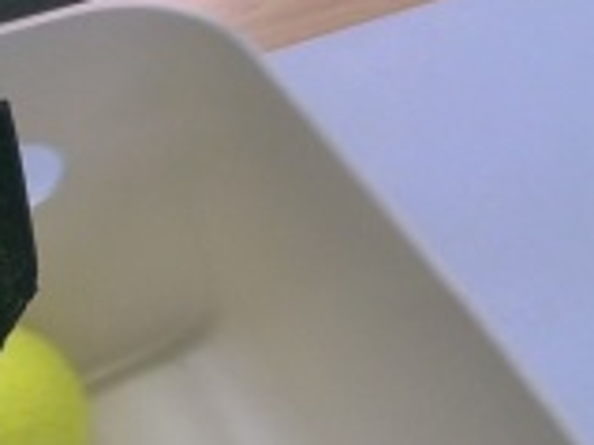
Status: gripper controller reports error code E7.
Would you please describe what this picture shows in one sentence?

A close-up view into a beige-grey container with a rounded corner and a hole in its side, with part of a yellow-green ball at the lower left and a dark object at the left edge.

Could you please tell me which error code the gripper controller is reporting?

The gripper controller is reporting error code E7.

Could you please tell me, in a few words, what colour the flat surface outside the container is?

Pale blue or lavender

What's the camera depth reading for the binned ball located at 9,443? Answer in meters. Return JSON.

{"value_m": 0.237}

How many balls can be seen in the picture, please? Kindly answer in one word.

One

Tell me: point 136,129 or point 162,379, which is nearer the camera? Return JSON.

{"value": "point 136,129"}

